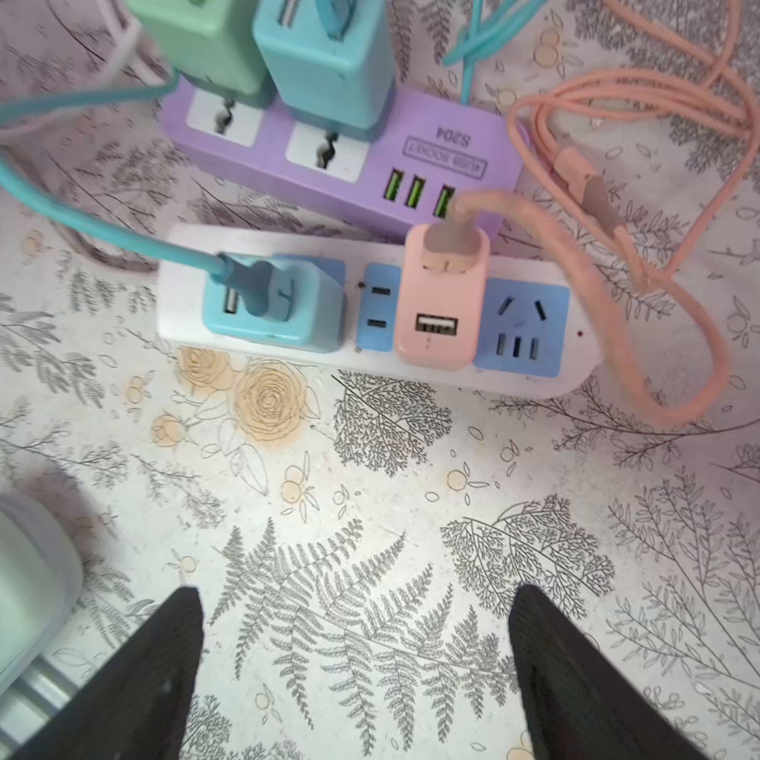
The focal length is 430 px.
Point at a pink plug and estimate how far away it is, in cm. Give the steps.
Pixel: (440, 296)
Edge pixels: (400, 285), (484, 295)
Size in pixels = √((484 - 400)² + (295 - 285)²) = 85 px
Physical size ≈ 2.5 cm
Depth = focal length × physical size / size in pixels = 430 × 2.5 / 85 = 12.6 cm
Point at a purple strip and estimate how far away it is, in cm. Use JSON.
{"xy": [348, 157], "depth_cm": 17.9}
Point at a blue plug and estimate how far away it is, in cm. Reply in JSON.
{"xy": [275, 303], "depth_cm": 12.3}
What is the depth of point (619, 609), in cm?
18.9
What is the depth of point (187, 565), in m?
0.22
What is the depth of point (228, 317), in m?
0.14
